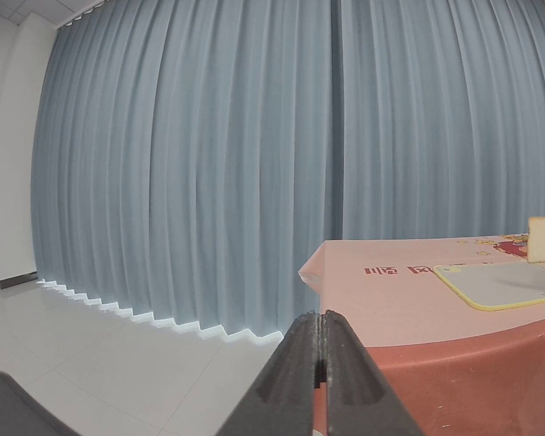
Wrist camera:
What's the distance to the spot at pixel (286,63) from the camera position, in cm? 120.1 centimetres
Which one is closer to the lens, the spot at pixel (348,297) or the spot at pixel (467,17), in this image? the spot at pixel (348,297)
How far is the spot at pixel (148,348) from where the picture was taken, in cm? 127.9 centimetres
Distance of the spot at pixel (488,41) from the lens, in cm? 87.1 centimetres
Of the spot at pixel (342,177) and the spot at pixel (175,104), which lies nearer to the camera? the spot at pixel (342,177)
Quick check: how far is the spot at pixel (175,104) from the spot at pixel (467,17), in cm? 213.2 centimetres
